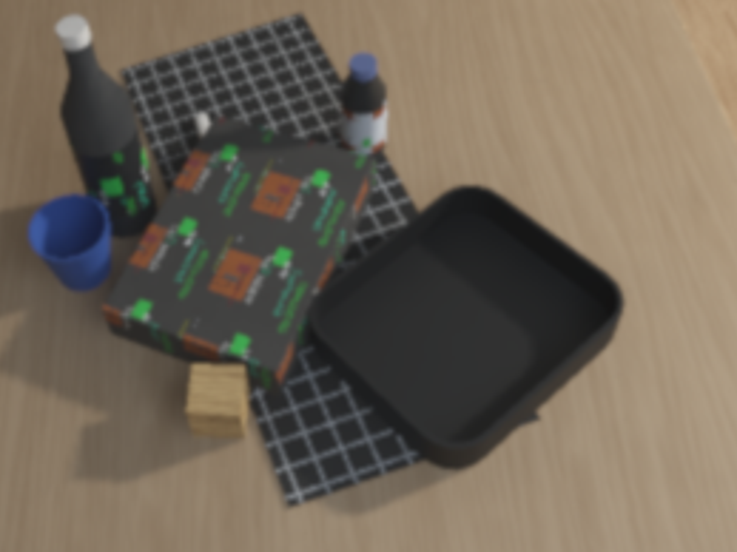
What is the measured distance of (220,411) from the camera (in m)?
1.01

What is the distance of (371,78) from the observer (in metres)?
1.14

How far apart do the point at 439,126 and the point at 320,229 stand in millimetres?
241

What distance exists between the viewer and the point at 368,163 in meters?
1.17

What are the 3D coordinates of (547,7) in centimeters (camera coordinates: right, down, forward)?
(22.9, -34.7, 138.3)

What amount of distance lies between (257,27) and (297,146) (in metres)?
0.27

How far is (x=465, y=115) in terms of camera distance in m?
1.28

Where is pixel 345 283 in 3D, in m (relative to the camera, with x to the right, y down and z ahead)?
(-0.024, 0.007, 1.109)

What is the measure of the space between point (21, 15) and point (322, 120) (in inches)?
18.68

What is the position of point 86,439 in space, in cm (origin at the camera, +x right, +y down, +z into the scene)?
(-28.2, 16.7, 104.6)

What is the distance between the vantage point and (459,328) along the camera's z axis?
111.8 centimetres

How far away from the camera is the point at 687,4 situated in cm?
250.2

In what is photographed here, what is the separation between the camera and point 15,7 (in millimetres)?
1394

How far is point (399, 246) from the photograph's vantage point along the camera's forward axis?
1.15 m

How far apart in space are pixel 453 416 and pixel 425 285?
0.490 feet

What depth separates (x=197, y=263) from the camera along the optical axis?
3.594ft

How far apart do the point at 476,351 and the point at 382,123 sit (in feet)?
0.91
